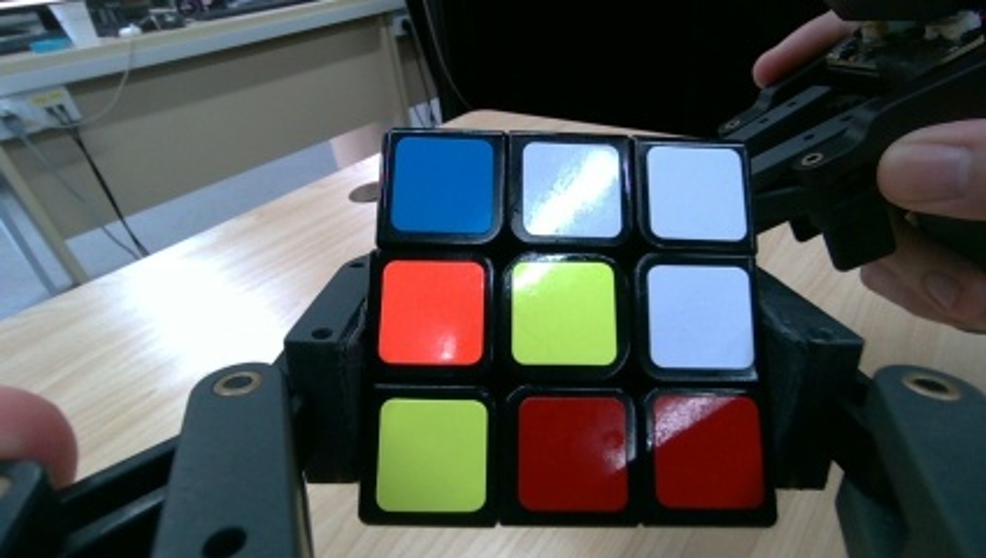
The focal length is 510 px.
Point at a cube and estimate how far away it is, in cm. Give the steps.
Pixel: (563, 326)
Edges: (366, 326), (759, 326)
Span in the image = 759 - 366 = 393 px
Real span ≈ 5.9 cm
Depth = focal length × real span / span in the image = 510 × 5.9 / 393 = 7.7 cm
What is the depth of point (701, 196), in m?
0.08
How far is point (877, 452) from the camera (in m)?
0.06
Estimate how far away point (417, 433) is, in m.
0.07
